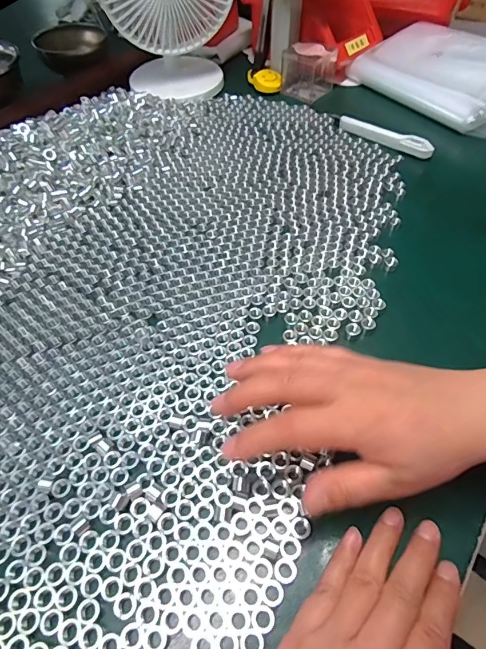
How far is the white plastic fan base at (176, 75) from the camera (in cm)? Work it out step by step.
Edges: (129, 78), (223, 78)
Real span ≈ 13.7 cm
Span in pixels = 223 − 129 = 94 px
Focal length ≈ 410 px
Depth = focal length × real span / span in pixels = 410 × 13.7 / 94 = 59.8 cm
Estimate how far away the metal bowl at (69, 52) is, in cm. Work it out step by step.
Edges: (31, 43), (107, 44)
Real span ≈ 11.6 cm
Span in pixels = √((107 − 31)² + (44 − 43)²) = 76 px
Depth = focal length × real span / span in pixels = 410 × 11.6 / 76 = 62.6 cm
